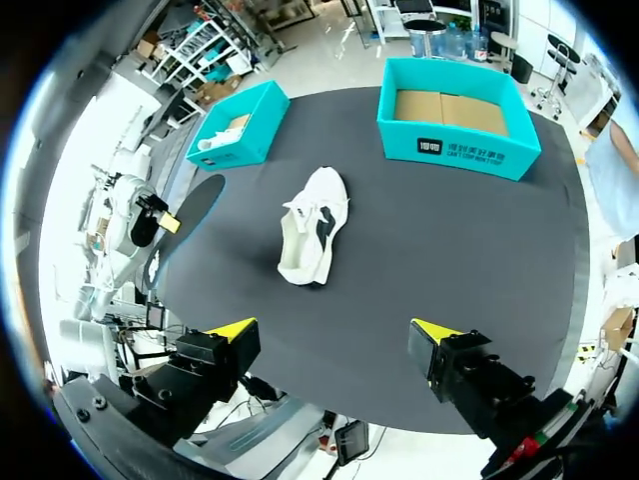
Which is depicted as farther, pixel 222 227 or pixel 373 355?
pixel 222 227

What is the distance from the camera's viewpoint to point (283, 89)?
198.7 cm

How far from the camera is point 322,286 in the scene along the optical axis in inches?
19.14

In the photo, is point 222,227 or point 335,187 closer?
point 335,187

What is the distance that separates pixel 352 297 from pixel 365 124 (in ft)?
1.574

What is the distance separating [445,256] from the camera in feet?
1.335

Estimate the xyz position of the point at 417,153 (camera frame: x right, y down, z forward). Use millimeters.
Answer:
(193, -217, 433)

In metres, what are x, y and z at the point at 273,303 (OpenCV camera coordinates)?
(-0.165, 0.151, 0.522)

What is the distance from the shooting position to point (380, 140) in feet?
1.675

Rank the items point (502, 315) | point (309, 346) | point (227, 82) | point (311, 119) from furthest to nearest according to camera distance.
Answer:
point (227, 82) → point (311, 119) → point (309, 346) → point (502, 315)

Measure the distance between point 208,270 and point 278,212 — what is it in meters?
0.343

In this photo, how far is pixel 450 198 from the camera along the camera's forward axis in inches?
16.67

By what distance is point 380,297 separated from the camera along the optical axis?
0.437m

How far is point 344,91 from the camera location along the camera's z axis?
59.9 centimetres

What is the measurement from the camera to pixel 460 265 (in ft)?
1.284

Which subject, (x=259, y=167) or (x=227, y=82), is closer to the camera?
(x=259, y=167)

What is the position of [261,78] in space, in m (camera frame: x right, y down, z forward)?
(-1.134, -2.550, 2.291)

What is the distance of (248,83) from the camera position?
239.2 centimetres

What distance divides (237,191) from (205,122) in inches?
16.67

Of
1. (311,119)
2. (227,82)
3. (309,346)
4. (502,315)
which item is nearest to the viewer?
(502,315)

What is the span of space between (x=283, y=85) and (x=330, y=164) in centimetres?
240.9

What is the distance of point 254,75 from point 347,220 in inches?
142.25

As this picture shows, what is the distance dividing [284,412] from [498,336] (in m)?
0.812
